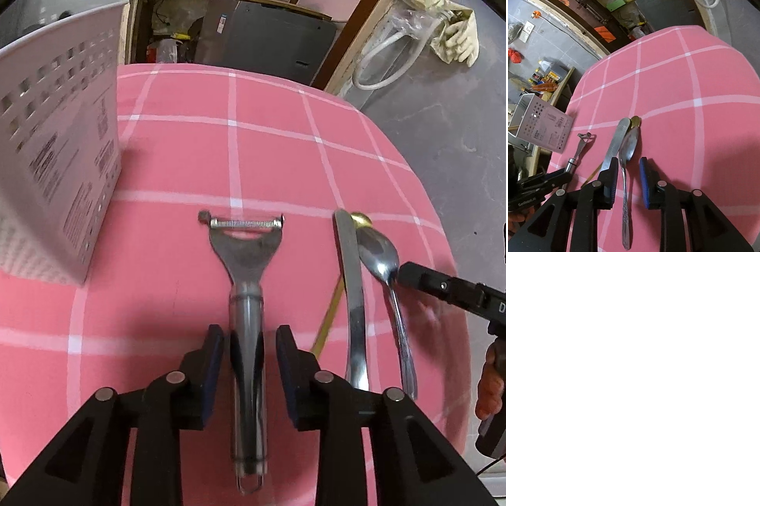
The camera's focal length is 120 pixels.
[request] Tell me how far into the scene the spot at x=714, y=165 sits, measured from the camera. Report lengths in mm.
[reply] 78 mm.
[request] Judge whether the knife @ x=616, y=143 lies more than 300 mm away from the camera.
[reply] No.
[request] distance the knife @ x=616, y=143 and the spot at x=616, y=116
Report lengths in mm.
[reply] 53 mm.
[request] Looking at this photo, is the spot at x=705, y=78 farther from the camera than the spot at x=616, y=116?
[reply] No.
[request] How far away does the spoon @ x=629, y=147 sit from the point where this was shot (mm)?
[reply] 134 mm.
[request] What's nearer the camera in this picture, the spot at x=558, y=44 or the spot at x=680, y=89?
[reply] The spot at x=680, y=89.
[request] What distance is the spot at x=668, y=113 from the camera at (mm)?
[reply] 127 mm.
[request] Compute the norm of the vector from the spot at x=714, y=165 to the spoon @ x=629, y=147. Report lengths in mm.
[reply] 91 mm.
